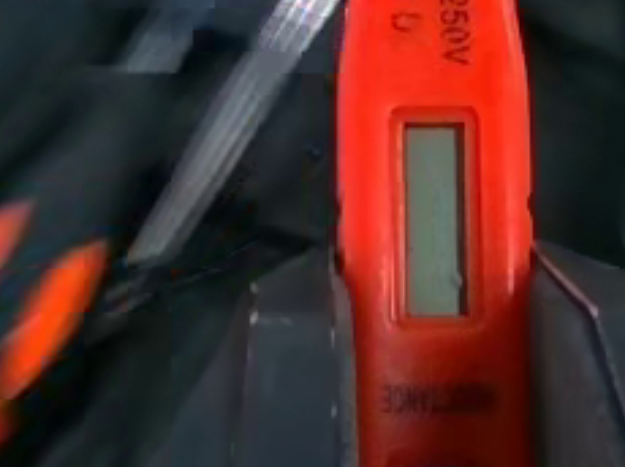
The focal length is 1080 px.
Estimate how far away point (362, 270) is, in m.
0.092
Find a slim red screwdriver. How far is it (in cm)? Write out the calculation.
Pixel: (433, 175)
Edge pixels: (337, 167), (528, 161)
Apparent size = √((528 - 337)² + (167 - 161)²) = 191 px
Actual size ≈ 1.7 cm
Depth = focal length · actual size / apparent size = 1080 · 1.7 / 191 = 9.6 cm
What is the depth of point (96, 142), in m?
0.190
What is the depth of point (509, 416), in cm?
9.0
